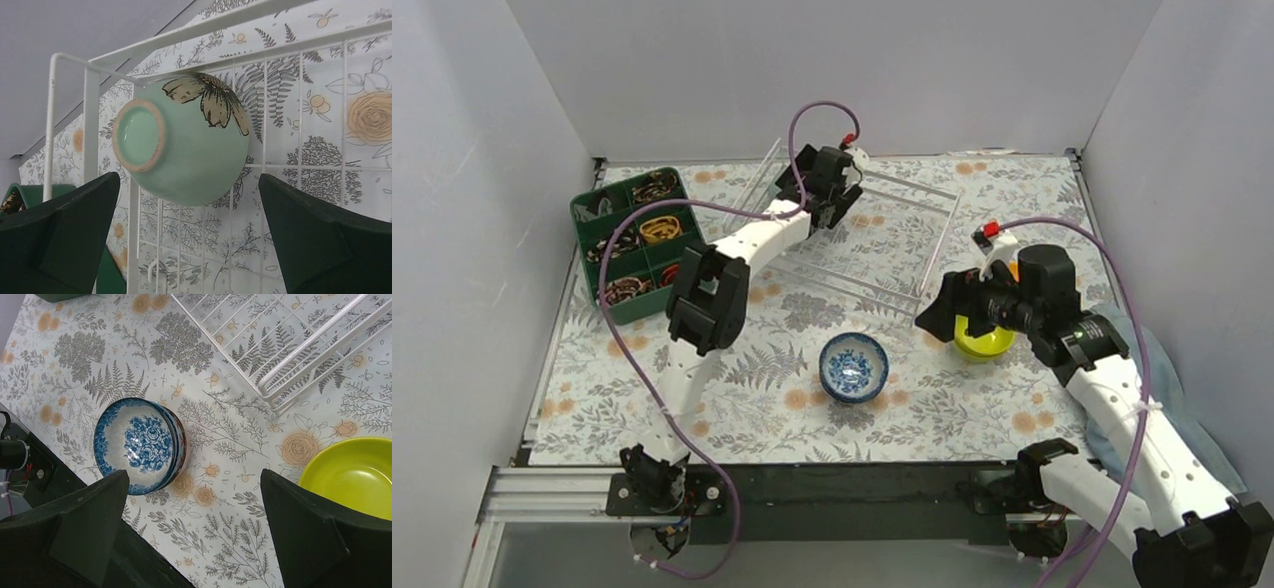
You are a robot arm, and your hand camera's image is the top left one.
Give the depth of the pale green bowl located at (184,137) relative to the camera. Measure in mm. Close to 161 millimeters.
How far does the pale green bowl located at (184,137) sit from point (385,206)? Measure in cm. Close to 15.8 centimeters.
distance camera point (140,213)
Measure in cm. Around 31.2 centimeters.
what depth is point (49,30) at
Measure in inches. Estimated at 10.1 inches.
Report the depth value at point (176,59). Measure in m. Close to 0.286 meters.
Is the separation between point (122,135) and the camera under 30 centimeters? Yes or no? yes
